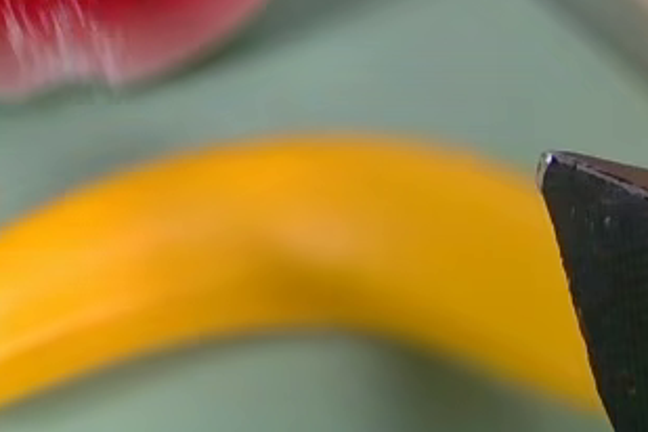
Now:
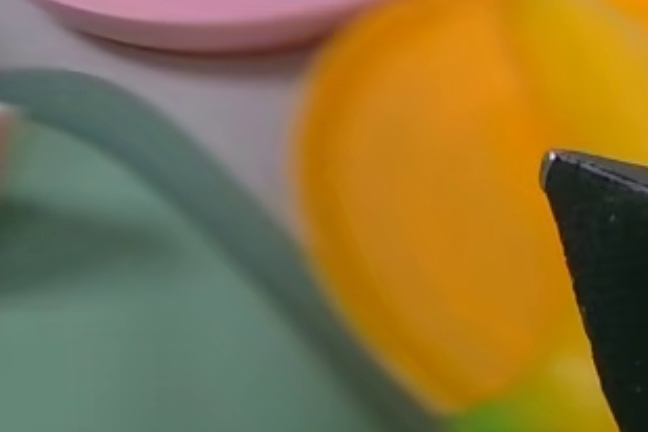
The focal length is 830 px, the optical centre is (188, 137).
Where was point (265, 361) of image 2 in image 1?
[620, 129]
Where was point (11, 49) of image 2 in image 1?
out of view
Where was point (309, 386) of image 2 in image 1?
out of view
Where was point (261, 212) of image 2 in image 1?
out of view
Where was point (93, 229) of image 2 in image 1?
out of view
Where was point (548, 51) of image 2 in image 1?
out of view
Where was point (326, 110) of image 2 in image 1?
out of view
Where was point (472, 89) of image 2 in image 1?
out of view
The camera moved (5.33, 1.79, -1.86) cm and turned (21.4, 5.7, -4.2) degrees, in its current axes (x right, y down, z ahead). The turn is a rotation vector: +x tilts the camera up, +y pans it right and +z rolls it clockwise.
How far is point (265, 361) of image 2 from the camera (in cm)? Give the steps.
In image 1: (620, 129)
Lens distortion: small
With the camera's turn undone = (620, 129) rotated by (-21.4, -5.7, 4.2) degrees = (535, 477)
Parallax in x = 535 - 265 = 270 px
Pixels from centre = 535 - 188 = 347 px
Depth = (focal length * move right - pixels from centre * move ahead) / parallax = (830 * 5.33 - 347 * (-1.86)) / 270 = (4423.9 - (-645.42)) / 270 = 5069.32 / 270 = 18.8 cm
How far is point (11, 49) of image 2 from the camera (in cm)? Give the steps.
In image 1: out of view, so can't triangulate
Estimated depth: about 28.9 cm
